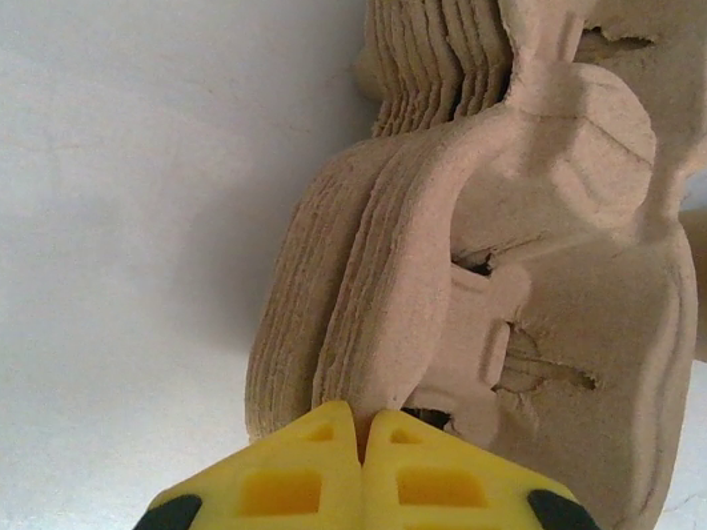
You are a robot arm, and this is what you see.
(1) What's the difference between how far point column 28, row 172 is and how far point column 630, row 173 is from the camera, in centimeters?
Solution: 2.0
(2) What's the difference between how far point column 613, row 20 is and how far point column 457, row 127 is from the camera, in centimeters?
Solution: 5.0
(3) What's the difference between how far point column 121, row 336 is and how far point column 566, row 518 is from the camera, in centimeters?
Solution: 10.2
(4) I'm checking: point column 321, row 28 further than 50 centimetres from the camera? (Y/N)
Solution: N
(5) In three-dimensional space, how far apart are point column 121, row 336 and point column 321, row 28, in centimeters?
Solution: 12.5
